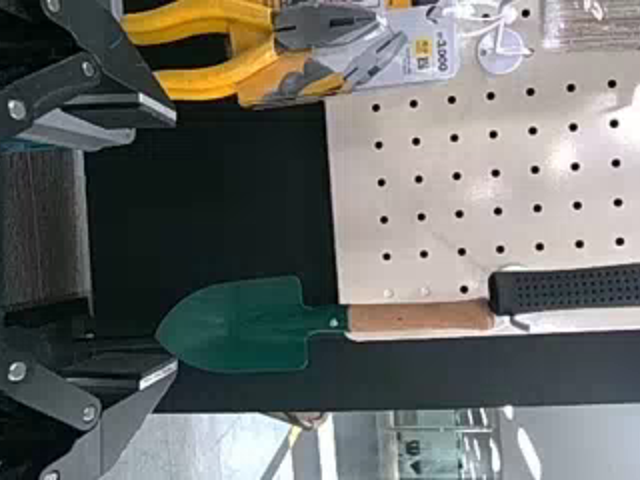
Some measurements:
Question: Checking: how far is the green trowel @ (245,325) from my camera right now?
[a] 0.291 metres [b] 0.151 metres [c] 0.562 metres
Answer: a

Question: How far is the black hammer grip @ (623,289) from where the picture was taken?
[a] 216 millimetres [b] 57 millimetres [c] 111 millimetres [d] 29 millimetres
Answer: a

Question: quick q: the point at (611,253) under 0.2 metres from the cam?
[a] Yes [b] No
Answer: b

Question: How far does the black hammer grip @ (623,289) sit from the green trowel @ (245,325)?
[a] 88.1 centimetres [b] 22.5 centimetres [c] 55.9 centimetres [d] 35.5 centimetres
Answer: b

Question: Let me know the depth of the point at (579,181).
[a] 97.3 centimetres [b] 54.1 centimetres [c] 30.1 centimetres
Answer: c

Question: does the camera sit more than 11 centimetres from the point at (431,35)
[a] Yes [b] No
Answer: a

